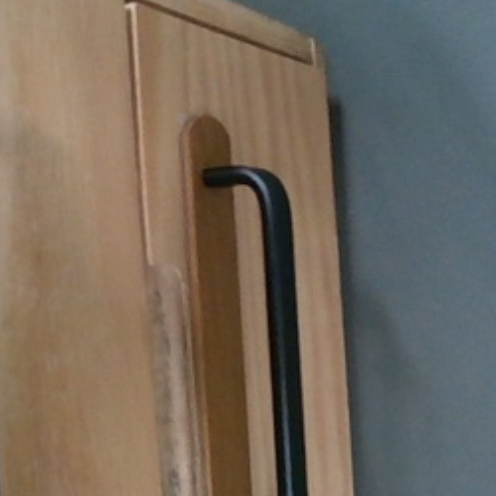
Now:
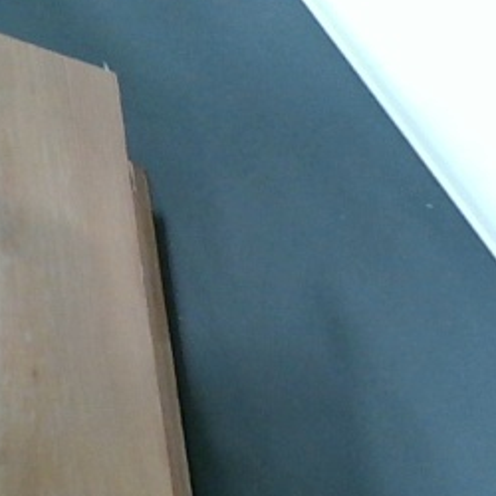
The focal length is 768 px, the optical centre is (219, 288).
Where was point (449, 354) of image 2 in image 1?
out of view
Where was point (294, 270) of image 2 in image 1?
out of view
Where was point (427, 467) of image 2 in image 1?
out of view
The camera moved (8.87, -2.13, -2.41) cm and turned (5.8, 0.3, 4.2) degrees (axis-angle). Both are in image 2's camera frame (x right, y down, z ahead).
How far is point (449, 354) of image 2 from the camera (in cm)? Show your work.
In image 1: out of view, so can't triangulate
Depth by eye ≈ 35.0 cm
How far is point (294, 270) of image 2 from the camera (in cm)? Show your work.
In image 1: out of view, so can't triangulate
Depth by eye ≈ 39.2 cm
